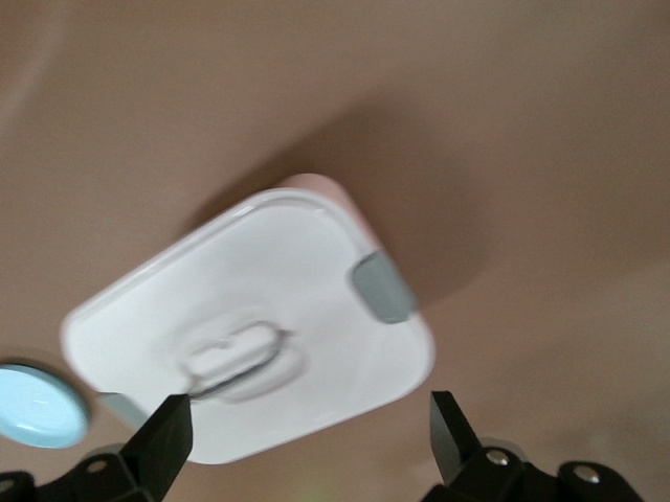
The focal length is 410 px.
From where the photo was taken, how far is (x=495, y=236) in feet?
1.54

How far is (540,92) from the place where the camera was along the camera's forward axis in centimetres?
39.4

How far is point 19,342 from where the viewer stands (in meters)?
0.61

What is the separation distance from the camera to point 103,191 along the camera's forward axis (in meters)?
0.48

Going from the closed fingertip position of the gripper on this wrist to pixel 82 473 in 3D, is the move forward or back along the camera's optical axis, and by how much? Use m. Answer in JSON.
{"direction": "back", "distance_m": 0.063}

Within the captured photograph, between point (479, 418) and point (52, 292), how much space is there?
647mm

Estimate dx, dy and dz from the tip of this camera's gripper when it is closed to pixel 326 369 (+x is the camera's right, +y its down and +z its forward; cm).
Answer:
(0.0, 5.0, 21.6)

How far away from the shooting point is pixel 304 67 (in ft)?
1.31

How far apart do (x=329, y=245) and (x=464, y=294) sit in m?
0.26

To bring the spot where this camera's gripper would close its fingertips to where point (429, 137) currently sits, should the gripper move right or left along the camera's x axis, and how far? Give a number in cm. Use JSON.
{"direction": "right", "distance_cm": 10.7}

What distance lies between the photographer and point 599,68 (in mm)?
380

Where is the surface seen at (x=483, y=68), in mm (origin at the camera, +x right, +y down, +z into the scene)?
(141, -178, 388)

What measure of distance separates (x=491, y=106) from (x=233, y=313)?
1.050 ft

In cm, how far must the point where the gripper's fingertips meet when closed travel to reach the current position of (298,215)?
16.7

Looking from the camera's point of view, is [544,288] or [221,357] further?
[544,288]

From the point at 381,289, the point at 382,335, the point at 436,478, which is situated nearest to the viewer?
the point at 381,289

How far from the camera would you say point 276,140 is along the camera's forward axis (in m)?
0.44

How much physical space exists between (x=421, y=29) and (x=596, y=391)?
534 mm

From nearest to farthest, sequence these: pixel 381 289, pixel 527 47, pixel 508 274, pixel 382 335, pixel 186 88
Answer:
pixel 381 289, pixel 382 335, pixel 527 47, pixel 186 88, pixel 508 274

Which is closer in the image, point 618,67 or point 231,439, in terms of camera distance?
point 618,67

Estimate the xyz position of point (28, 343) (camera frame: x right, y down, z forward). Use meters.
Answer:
(-0.472, 0.139, 0.613)

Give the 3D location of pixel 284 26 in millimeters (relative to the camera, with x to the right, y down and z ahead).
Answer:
(-51, -216, 384)

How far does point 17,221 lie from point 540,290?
2.179 feet

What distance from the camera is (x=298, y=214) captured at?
30.5cm

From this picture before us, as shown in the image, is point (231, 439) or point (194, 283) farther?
point (231, 439)

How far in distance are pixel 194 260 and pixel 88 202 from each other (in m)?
0.25

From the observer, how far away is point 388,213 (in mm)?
466
